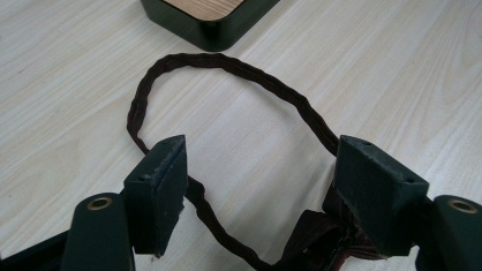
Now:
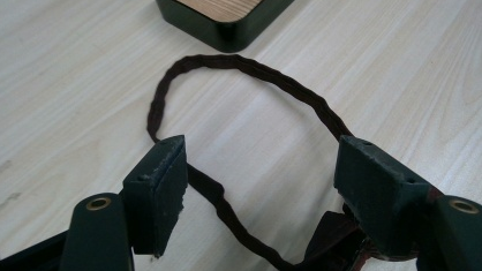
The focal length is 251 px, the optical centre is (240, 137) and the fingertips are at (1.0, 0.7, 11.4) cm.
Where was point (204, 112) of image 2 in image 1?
[187, 111]
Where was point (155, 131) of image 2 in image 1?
[137, 130]
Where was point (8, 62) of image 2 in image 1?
out of view
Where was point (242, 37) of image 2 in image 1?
[226, 36]
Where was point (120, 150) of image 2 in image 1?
[100, 150]
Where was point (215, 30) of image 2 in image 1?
[198, 29]
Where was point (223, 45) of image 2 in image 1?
[207, 44]
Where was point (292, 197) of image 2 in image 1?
[274, 197]
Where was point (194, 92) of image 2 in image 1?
[177, 91]
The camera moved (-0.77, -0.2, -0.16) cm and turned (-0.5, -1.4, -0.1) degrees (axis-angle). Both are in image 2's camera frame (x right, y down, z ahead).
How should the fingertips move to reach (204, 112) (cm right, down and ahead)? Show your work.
Match in image 1: (187, 111)
Lens distortion: small
Corrected for the turn = (187, 111) rotated by (0.5, 1.4, 0.1) degrees = (193, 109)
Shift in x = 193 − 204 = -11 px
Pixels from centre = 193 − 240 = -47 px
Depth = (focal length × move right − pixels from centre × move ahead) / shift = (251 × (-0.77) − (-47) × (-0.16)) / (-11) = (-193.27 − 7.52) / (-11) = -200.79 / (-11) = 18.3 cm
Right of the camera = (x − centre x) × depth / focal length = (204 − 240) × 18.3 / 251 = -2.6 cm
Down from the camera = (y − centre y) × depth / focal length = (112 − 137) × 18.3 / 251 = -1.8 cm
Offset = (right, down, depth) − fingertips = (-2.6, -1.8, 18.3) − (1.0, 0.7, 11.4) = (-3.6, -2.5, 6.9) cm
Between the fingers? no
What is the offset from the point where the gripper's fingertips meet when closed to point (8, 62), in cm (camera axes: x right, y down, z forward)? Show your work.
Match in image 1: out of view, so can't triangulate
Estimated depth ≈ 21.4 cm
Right of the camera = (x − centre x) × depth / focal length = (8 − 240) × 21.4 / 251 = -19.8 cm
Down from the camera = (y − centre y) × depth / focal length = (62 − 137) × 21.4 / 251 = -6.4 cm
Offset = (right, down, depth) − fingertips = (-19.8, -6.4, 21.4) − (1.0, 0.7, 11.4) = (-20.8, -7.1, 10.0) cm
Between the fingers? no
